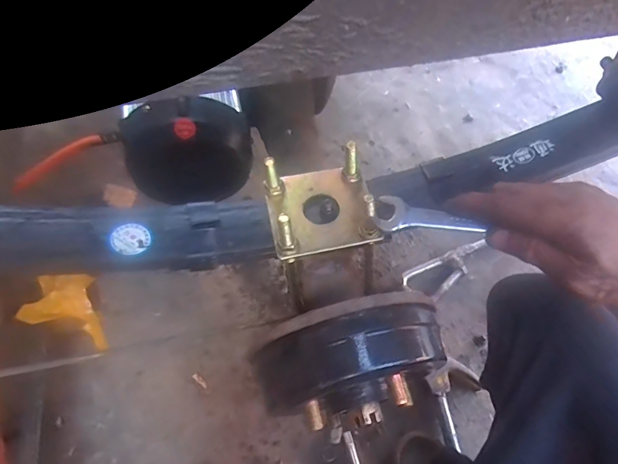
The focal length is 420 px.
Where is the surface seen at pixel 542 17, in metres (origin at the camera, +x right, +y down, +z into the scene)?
(0.119, -0.109, 0.208)

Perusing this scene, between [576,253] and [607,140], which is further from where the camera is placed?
[607,140]

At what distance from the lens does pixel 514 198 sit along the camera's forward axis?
0.28 meters

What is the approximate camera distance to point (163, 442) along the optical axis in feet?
1.92

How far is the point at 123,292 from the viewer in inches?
25.71

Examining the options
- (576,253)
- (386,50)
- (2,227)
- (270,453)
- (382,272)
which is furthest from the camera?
(382,272)

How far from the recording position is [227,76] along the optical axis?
198 millimetres

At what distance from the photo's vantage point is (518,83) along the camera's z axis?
945 millimetres

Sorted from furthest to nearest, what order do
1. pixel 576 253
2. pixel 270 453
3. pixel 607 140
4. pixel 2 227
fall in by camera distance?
pixel 270 453 > pixel 607 140 > pixel 2 227 > pixel 576 253

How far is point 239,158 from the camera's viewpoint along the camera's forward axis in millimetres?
456

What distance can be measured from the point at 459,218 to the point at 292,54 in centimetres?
17.4

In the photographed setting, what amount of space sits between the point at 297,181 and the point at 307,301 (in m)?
0.12

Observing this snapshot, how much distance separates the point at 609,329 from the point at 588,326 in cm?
2.0

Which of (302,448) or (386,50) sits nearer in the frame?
(386,50)

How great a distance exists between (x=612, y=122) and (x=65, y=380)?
69.7cm

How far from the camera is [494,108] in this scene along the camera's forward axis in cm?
88.6

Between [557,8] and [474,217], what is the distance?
13.8 centimetres

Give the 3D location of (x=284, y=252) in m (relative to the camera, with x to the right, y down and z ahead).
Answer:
(-0.018, 0.015, 0.324)

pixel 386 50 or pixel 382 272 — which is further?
pixel 382 272

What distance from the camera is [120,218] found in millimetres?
322

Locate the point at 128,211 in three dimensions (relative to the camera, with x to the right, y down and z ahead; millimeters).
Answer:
(-135, -15, 328)

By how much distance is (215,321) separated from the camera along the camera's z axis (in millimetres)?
666

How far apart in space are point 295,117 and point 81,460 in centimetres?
51.5
